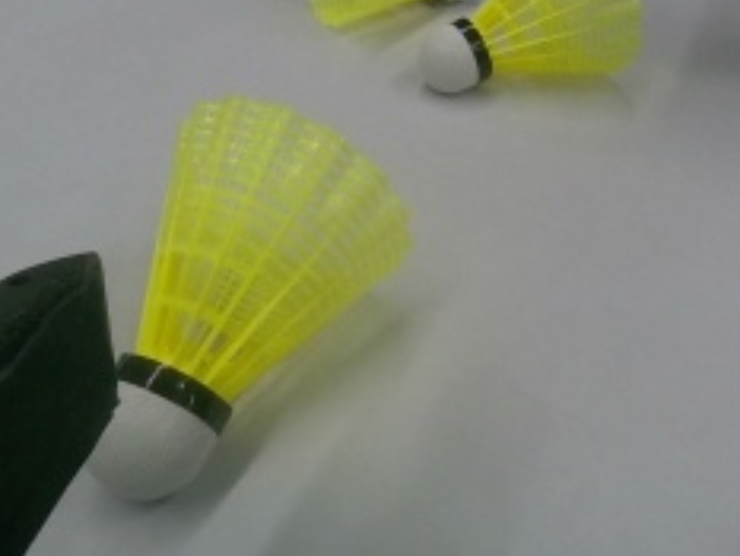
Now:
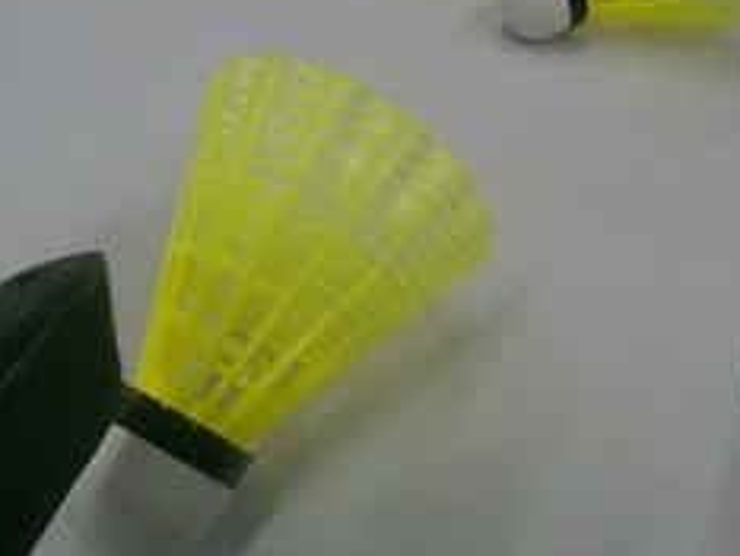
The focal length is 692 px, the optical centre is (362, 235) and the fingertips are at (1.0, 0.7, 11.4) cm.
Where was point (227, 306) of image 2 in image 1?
[204, 285]
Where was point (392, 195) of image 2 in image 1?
[326, 193]
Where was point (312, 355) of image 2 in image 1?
[273, 322]
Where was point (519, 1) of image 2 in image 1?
[435, 62]
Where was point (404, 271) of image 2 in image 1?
[341, 253]
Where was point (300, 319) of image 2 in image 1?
[262, 292]
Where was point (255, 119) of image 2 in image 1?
[219, 145]
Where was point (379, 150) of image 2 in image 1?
[314, 160]
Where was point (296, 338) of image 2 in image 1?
[259, 309]
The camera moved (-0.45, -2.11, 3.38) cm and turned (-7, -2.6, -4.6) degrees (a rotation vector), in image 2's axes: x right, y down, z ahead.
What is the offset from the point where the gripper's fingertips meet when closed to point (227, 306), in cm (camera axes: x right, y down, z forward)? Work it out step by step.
Match in image 1: (204, 285)
Lens distortion: small
With the camera's turn undone = (204, 285) rotated by (7, 2.6, 4.6) degrees = (237, 189)
Parallax in y = 189 − 306 = -117 px
Pixels from centre = 189 − 235 = -46 px
Depth = (focal length × move down − pixels from centre × move ahead) / parallax = (692 × (-2.11) − (-46) × 3.38) / (-117) = (-1460.12 − (-155.48)) / (-117) = -1304.64 / (-117) = 11.2 cm
Right of the camera = (x − centre x) × depth / focal length = (227 − 362) × 11.2 / 692 = -2.2 cm
Down from the camera = (y − centre y) × depth / focal length = (306 − 235) × 11.2 / 692 = 1.1 cm
Offset = (right, down, depth) − fingertips = (-2.2, 1.1, 11.2) − (1.0, 0.7, 11.4) = (-3.2, 0.4, -0.2) cm
Between the fingers? maybe
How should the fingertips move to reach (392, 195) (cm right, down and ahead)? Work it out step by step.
Match in image 1: (326, 193)
Lens distortion: small
With the camera's turn undone = (326, 193) rotated by (7, 2.6, 4.6) degrees = (364, 106)
Parallax in y = 106 − 195 = -89 px
Pixels from centre = 106 − 235 = -129 px
Depth = (focal length × move down − pixels from centre × move ahead) / parallax = (692 × (-2.11) − (-129) × 3.38) / (-89) = (-1460.12 − (-436.02)) / (-89) = -1024.1 / (-89) = 11.5 cm
Right of the camera = (x − centre x) × depth / focal length = (392 − 362) × 11.5 / 692 = 0.5 cm
Down from the camera = (y − centre y) × depth / focal length = (195 − 235) × 11.5 / 692 = -0.7 cm
Offset = (right, down, depth) − fingertips = (0.5, -0.7, 11.5) − (1.0, 0.7, 11.4) = (-0.5, -1.4, 0.1) cm
Between the fingers? maybe
